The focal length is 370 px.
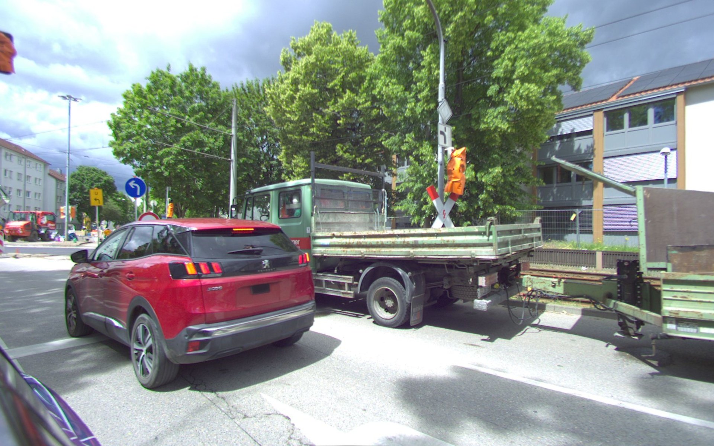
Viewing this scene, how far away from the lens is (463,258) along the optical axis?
183 inches

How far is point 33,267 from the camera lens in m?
15.3

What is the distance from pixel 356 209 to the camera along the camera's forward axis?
749 cm

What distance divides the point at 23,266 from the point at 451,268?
60.6 ft

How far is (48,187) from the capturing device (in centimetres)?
7565

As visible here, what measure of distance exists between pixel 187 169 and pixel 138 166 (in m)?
3.29

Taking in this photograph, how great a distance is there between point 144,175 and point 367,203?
81.3ft

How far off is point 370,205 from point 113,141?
30.5 metres

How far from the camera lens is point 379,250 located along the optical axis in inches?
206

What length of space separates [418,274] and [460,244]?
3.00 ft

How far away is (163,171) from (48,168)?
225 ft

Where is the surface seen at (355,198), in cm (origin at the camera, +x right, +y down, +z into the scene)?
(9, -45, 743)

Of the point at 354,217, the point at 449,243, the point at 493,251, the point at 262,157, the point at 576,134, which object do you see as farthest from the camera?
the point at 262,157

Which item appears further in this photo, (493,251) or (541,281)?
(541,281)

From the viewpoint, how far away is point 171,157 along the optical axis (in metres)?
27.0

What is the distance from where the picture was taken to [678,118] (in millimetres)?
18133

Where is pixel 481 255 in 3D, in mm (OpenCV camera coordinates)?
(1556, 399, 4446)

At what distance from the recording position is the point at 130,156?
27.4 meters

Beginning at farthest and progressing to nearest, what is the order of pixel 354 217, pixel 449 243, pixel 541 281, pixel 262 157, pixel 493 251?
pixel 262 157, pixel 354 217, pixel 541 281, pixel 449 243, pixel 493 251

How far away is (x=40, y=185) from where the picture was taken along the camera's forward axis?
7267cm

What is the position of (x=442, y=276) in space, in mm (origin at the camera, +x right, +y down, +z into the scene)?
(1357, 795, 5534)

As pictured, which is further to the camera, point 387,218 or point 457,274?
point 387,218

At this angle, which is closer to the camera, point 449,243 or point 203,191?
point 449,243
